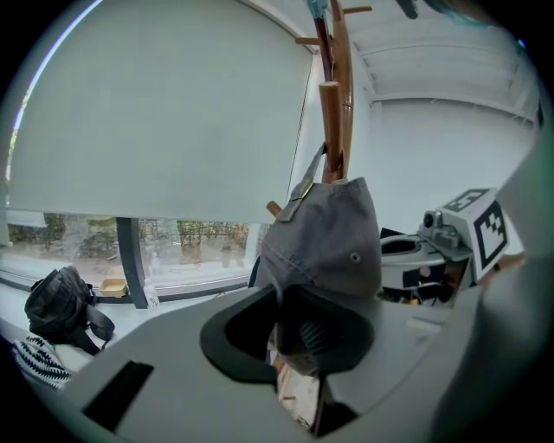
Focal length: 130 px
1. I want the one farther from the camera, the cap @ column 325, row 242 or the surface at column 258, row 186.
The surface at column 258, row 186.
2. If I'm looking through this camera, how far away is the surface at column 235, row 157?
About 627 millimeters.
3. The surface at column 379, row 286 — depth?
About 82 millimeters.
4. Tell me: the surface at column 365, row 121 or the surface at column 287, row 260, which is nearer the camera?
The surface at column 287, row 260.
